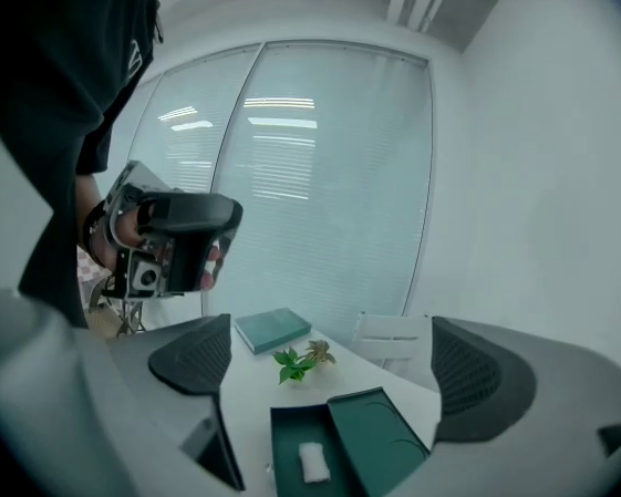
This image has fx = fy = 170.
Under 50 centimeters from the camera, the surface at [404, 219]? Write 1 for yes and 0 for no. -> 0
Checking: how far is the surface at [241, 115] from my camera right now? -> 77.6 centimeters or so.
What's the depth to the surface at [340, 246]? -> That's 75.4 centimeters.
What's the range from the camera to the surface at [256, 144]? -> Around 77.7 centimeters.
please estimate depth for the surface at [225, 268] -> The camera is 86.2 centimeters from the surface at [225, 268].
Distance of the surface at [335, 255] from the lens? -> About 76.1 centimeters from the camera.
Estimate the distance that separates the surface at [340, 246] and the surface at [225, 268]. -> About 61.9 centimeters.
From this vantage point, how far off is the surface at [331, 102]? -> Looks like 69.7 centimeters.
